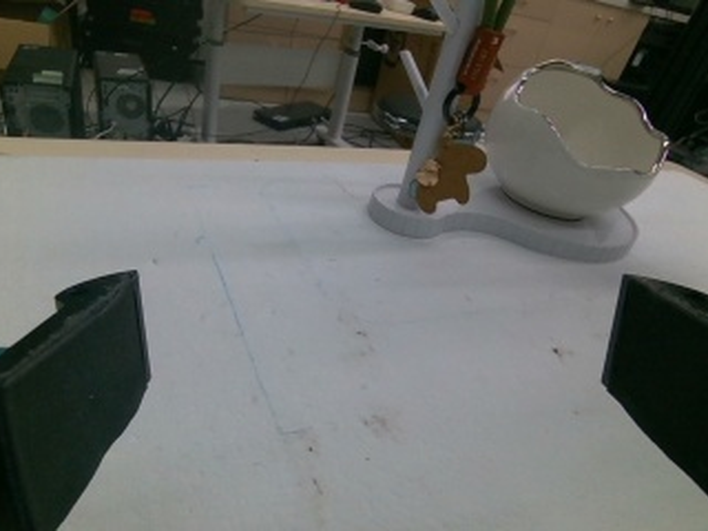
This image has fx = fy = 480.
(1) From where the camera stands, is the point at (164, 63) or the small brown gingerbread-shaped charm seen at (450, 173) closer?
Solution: That would be the small brown gingerbread-shaped charm seen at (450, 173).
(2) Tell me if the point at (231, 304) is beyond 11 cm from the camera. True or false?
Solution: True.
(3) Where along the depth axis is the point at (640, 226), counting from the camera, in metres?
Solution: The camera is 0.469 m from the point at (640, 226).
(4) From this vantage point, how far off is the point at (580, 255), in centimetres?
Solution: The point at (580, 255) sits about 37.7 cm away.
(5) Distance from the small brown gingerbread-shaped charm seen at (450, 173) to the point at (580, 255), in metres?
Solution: It's about 0.129 m.
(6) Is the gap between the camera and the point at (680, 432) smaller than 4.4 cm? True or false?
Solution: False.
